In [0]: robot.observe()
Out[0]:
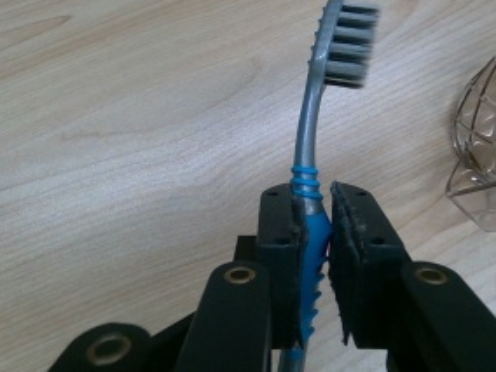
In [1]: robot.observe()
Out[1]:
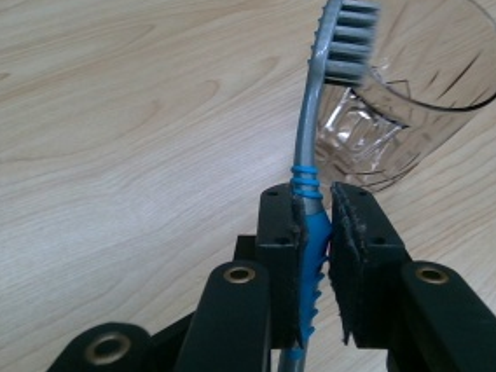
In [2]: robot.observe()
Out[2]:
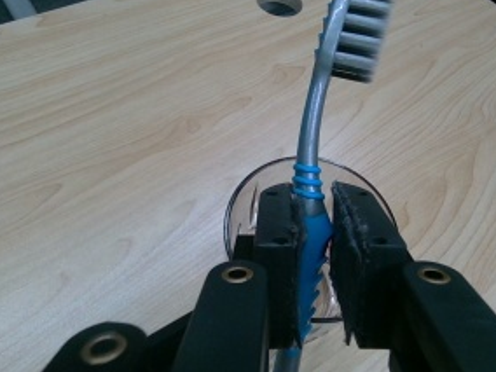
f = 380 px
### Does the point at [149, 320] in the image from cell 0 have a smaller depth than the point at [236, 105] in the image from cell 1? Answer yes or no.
yes

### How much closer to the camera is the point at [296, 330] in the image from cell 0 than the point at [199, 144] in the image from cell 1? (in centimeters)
16 cm

